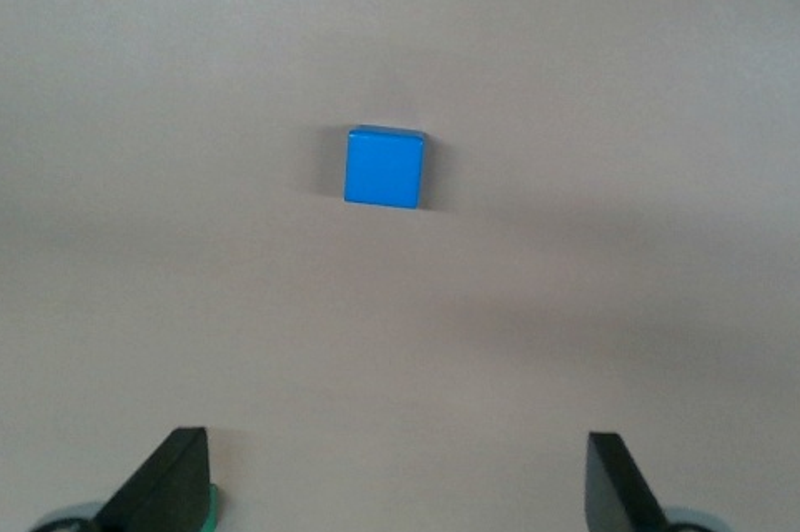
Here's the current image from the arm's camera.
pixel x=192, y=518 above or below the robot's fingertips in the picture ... below
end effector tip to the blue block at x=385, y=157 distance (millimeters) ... 289
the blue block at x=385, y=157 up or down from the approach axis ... up
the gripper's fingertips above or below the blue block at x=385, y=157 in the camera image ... below
